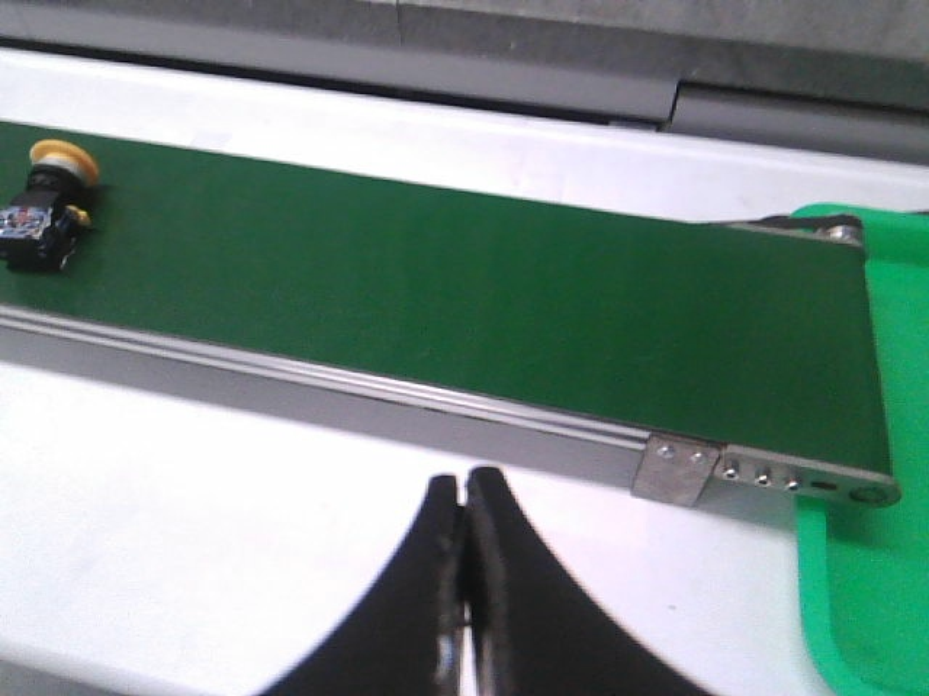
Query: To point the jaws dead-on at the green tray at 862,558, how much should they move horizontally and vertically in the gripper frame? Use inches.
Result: right: 8.0 in and down: 6.7 in
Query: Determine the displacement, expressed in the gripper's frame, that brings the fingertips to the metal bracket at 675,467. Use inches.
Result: right: 4.1 in, down: 4.8 in and forward: 8.6 in
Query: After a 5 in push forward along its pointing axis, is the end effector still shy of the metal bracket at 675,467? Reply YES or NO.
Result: YES
